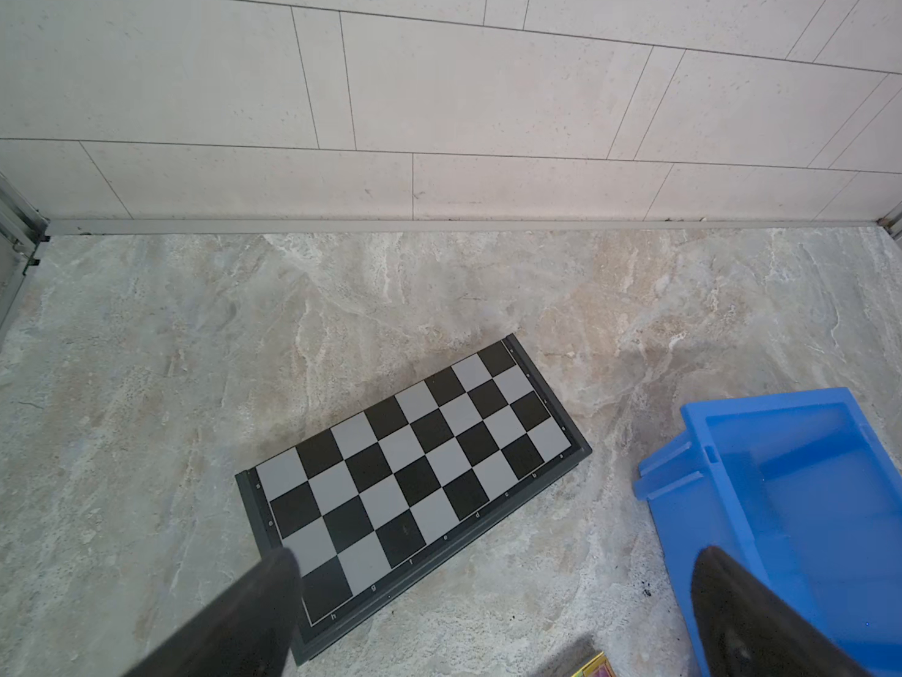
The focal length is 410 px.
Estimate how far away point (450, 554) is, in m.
0.293
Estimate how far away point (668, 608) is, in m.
0.327
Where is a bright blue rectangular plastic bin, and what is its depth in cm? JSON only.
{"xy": [778, 482], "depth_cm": 37.7}
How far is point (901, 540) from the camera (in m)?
0.294
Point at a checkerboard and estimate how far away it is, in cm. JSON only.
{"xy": [386, 491], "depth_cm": 30.3}
